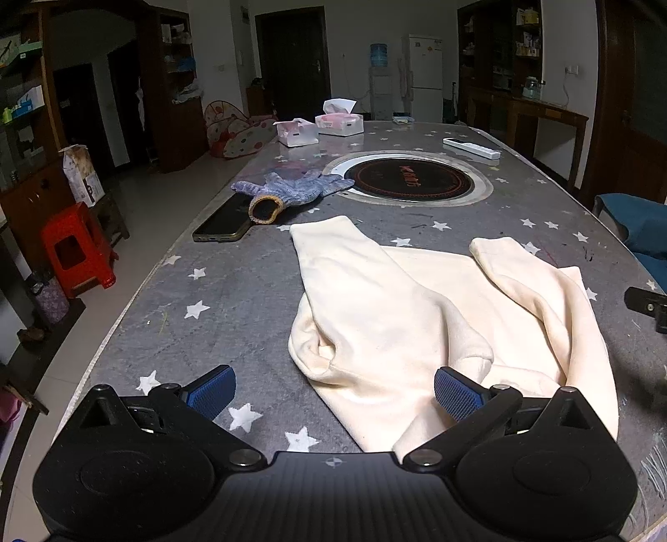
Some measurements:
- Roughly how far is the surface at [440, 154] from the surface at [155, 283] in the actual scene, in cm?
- 63.0 cm
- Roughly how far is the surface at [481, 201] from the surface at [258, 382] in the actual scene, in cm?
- 41.0 cm
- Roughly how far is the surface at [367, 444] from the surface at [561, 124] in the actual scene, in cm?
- 300.4 cm
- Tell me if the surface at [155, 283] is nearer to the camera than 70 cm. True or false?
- True
